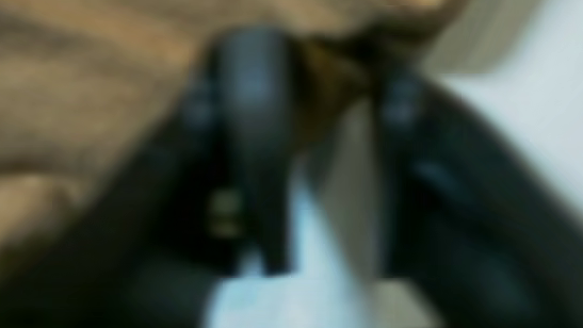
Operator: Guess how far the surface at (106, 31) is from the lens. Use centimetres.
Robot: I'd say 11.1 centimetres.
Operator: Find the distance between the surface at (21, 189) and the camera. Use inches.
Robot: About 4.8 inches.
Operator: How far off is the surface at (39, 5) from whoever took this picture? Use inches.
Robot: Approximately 4.3 inches.
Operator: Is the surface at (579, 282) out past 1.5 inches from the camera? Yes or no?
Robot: yes
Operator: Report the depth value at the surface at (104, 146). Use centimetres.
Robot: Close to 11.7 centimetres.
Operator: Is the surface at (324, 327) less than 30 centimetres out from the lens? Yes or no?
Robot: yes
